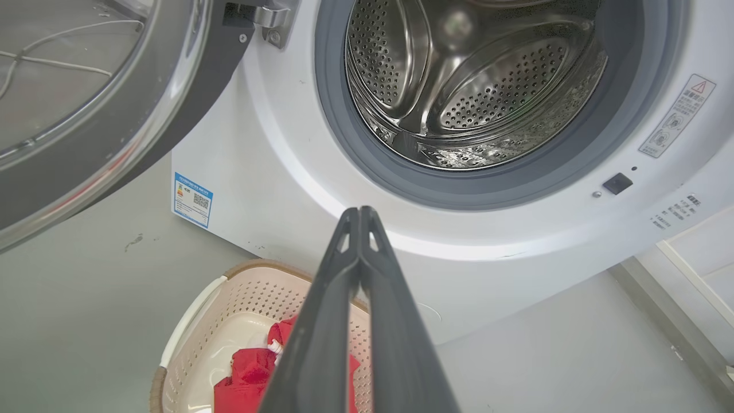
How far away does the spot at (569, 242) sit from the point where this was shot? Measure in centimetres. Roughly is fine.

The camera is 36 centimetres from the spot at (569, 242).

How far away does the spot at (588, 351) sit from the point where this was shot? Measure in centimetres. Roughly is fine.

The camera is 86 centimetres from the spot at (588, 351).

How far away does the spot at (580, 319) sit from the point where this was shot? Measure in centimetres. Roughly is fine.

The camera is 95 centimetres from the spot at (580, 319).

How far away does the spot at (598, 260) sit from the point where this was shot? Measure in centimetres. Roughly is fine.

The camera is 37 centimetres from the spot at (598, 260).

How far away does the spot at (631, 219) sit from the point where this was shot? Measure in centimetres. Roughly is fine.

The camera is 32 centimetres from the spot at (631, 219).

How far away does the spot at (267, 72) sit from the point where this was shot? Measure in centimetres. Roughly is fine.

The camera is 33 centimetres from the spot at (267, 72).

